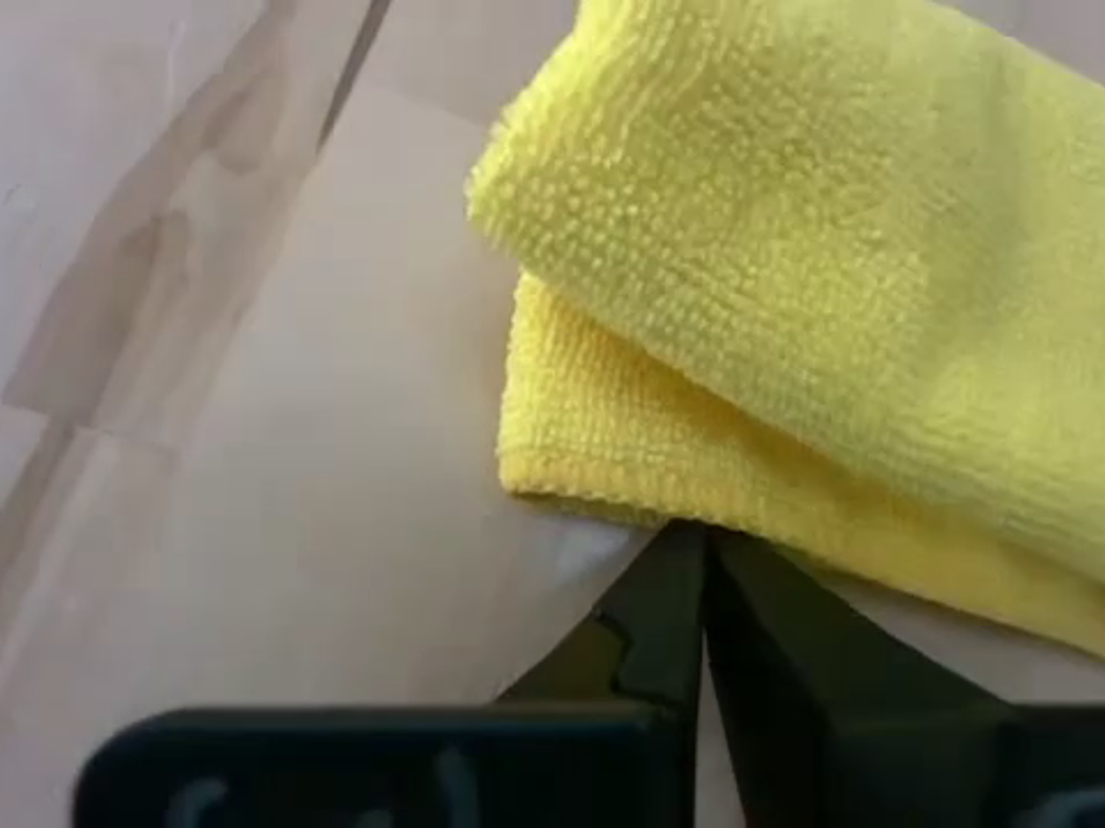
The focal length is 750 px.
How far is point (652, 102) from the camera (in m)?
0.077
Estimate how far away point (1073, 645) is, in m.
0.113
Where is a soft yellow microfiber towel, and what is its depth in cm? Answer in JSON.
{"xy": [938, 334], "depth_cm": 9.1}
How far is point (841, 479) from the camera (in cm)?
9.8
